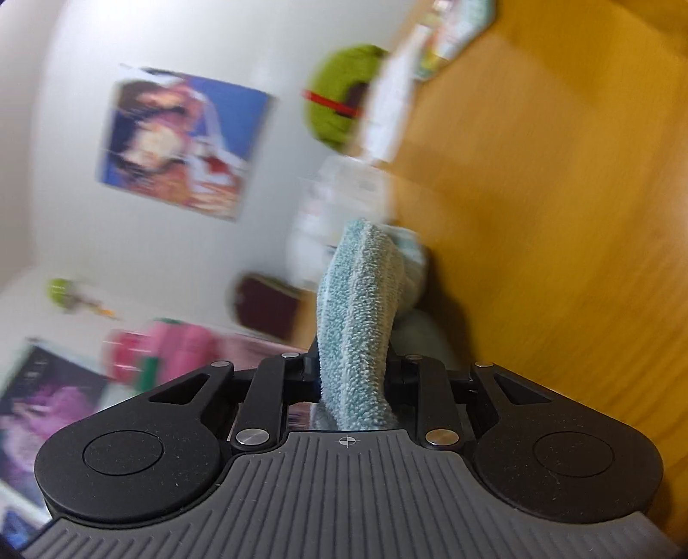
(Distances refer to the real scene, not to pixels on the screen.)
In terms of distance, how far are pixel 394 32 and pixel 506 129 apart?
61.17 inches

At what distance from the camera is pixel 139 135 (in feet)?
4.366

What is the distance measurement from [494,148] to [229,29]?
1.650 m

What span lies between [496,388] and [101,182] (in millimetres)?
2069

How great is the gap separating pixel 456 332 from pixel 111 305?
219.2 cm

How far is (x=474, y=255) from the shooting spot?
0.573 ft

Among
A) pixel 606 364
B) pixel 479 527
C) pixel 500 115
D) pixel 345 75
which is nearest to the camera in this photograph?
pixel 479 527

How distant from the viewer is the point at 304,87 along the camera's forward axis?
1359 mm

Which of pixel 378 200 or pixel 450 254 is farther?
pixel 378 200

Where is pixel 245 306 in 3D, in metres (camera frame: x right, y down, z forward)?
(-0.605, 0.191, 1.759)

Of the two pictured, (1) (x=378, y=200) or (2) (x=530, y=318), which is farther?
(1) (x=378, y=200)

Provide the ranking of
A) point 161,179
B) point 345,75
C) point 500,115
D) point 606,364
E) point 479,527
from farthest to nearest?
1. point 161,179
2. point 345,75
3. point 500,115
4. point 606,364
5. point 479,527

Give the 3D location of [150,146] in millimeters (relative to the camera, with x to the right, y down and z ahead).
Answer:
(-1072, -674, 1369)

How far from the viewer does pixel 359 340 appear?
4.07 inches

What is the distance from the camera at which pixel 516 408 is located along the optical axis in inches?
2.46

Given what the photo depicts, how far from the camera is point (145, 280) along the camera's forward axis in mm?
1707

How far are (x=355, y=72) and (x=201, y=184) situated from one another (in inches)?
37.51

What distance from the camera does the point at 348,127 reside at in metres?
1.303

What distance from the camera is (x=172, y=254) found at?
5.452 feet

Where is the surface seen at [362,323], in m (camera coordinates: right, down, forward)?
(0.004, 0.017, 0.108)

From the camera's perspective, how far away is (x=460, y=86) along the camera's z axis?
23.3 centimetres

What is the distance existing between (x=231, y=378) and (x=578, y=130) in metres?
0.169

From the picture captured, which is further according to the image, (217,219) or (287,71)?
(217,219)
